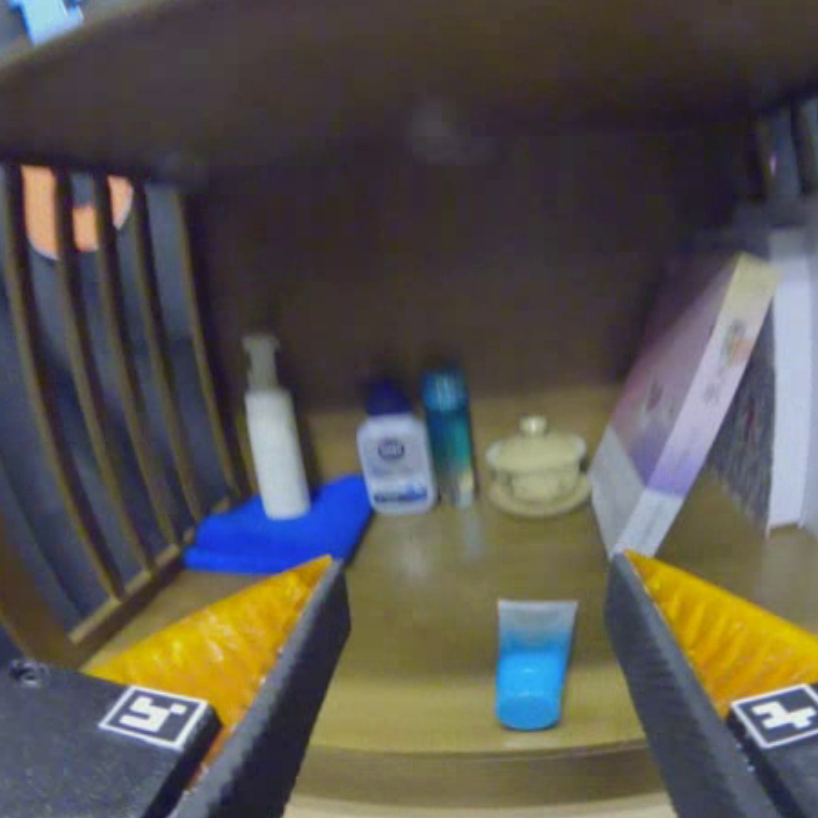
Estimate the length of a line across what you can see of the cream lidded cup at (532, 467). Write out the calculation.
Physical size ~ 8.2 cm
Edge pixels: (482, 467), (584, 467)
Apparent size = 584 - 482 = 102 px
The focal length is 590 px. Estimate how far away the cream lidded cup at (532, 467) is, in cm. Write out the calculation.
Distance = focal length * physical size / apparent size = 590 * 8.2 / 102 = 47.4 cm
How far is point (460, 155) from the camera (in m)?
0.491
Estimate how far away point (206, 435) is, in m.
0.494
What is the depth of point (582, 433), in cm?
52.0
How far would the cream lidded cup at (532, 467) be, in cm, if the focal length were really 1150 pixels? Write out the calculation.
Distance = focal length * physical size / apparent size = 1150 * 8.2 / 102 = 92.5 cm
